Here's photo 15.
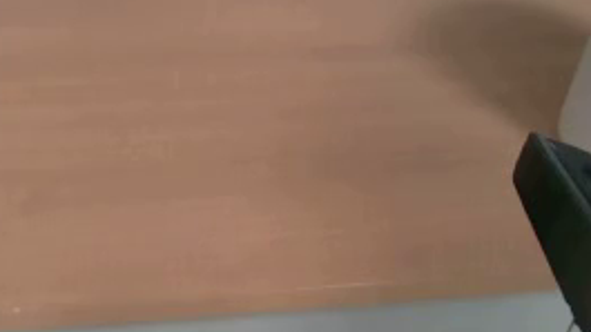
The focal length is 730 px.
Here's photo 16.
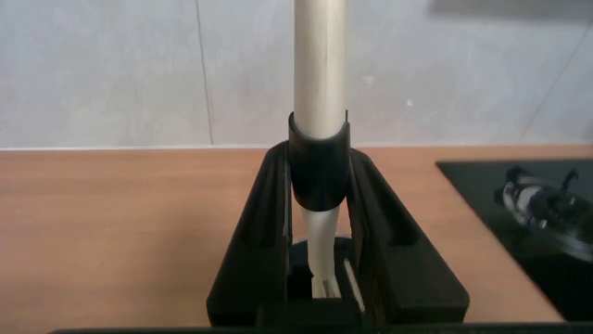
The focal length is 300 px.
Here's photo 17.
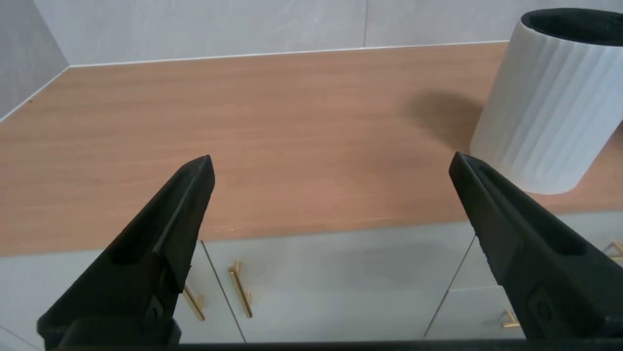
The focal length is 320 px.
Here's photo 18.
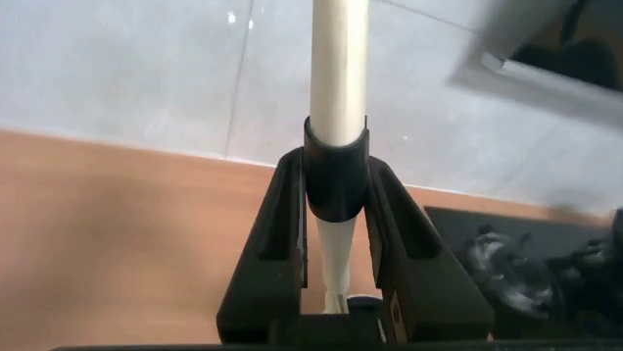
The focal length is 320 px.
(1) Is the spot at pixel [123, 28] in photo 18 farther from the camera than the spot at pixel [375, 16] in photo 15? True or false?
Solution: false
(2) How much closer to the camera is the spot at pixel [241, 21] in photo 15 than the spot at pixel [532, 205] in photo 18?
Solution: 0.395 m
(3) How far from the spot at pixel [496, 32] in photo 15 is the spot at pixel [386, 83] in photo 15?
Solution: approx. 0.128 m
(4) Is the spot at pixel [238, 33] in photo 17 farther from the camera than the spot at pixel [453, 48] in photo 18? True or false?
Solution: true
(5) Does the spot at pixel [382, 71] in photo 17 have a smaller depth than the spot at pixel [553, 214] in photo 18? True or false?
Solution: true
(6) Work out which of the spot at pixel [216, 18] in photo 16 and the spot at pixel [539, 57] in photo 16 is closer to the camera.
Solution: the spot at pixel [216, 18] in photo 16
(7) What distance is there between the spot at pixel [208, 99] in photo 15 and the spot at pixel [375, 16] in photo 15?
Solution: approx. 0.190 m
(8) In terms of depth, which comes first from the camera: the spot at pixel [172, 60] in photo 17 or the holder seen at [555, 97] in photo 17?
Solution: the holder seen at [555, 97] in photo 17
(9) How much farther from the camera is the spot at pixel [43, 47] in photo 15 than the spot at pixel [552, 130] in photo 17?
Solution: 0.229 m
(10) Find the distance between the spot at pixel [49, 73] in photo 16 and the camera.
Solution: approx. 0.532 m
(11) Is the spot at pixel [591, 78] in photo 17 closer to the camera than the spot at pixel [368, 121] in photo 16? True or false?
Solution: true
